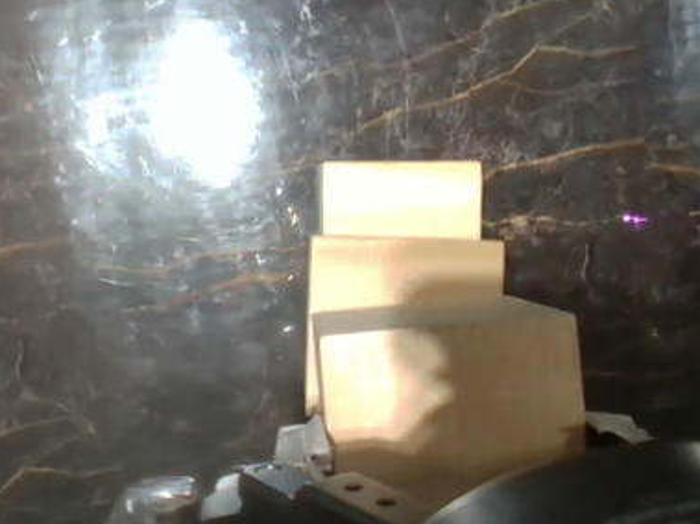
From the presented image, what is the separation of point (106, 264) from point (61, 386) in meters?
0.059

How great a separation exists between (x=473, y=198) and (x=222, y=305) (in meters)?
0.126

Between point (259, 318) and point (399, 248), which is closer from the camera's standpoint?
point (399, 248)

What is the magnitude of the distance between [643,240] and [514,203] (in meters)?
0.060

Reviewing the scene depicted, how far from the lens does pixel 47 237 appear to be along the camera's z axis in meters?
0.366

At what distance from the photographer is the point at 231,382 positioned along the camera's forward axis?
1.239ft

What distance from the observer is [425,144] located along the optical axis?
0.374m

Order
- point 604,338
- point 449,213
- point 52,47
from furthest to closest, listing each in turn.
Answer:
point 604,338 > point 52,47 > point 449,213

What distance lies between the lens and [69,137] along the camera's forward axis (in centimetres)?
36.3

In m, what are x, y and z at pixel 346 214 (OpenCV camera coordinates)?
(-0.001, -0.018, 0.316)

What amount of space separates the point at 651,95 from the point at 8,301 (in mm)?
300

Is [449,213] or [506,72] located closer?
[449,213]

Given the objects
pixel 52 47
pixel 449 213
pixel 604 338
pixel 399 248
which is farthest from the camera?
pixel 604 338

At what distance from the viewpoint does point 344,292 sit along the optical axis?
0.259 meters

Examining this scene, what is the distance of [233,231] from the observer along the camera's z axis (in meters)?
0.372

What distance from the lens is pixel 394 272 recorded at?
0.260m

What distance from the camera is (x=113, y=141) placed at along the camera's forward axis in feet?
1.197

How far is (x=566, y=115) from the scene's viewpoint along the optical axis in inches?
14.80

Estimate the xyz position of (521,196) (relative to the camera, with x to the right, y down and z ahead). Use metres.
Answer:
(0.076, -0.029, 0.378)

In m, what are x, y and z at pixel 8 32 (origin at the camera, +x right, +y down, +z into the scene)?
(-0.150, -0.101, 0.358)

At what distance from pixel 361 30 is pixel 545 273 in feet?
0.448

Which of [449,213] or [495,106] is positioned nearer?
[449,213]

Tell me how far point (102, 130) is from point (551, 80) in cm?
20.0
